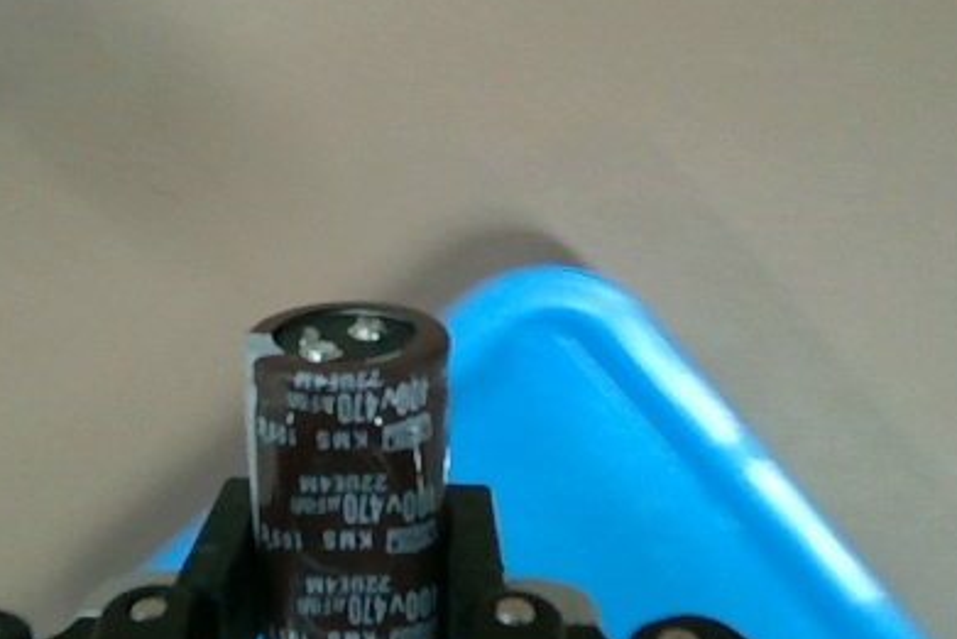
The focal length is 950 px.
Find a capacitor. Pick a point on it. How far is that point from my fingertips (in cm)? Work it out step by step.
Where the fingertips would meet: pixel (354, 569), depth ≈ 16.4 cm
Capacitor: pixel (348, 520), depth ≈ 13.4 cm
Forward = object depth - fingertip depth = 13.4 - 16.4 = -3.0 cm
Right of the fingertips ≈ 0.1 cm
Down from the fingertips ≈ -1.9 cm
Straight-line distance = √(forward² + right² + down²) = √((-3.0)² + 0.1² + (-1.9)²) = 3.6 cm
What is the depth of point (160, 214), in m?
0.317
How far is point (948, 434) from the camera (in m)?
0.331
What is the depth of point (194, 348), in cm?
32.2
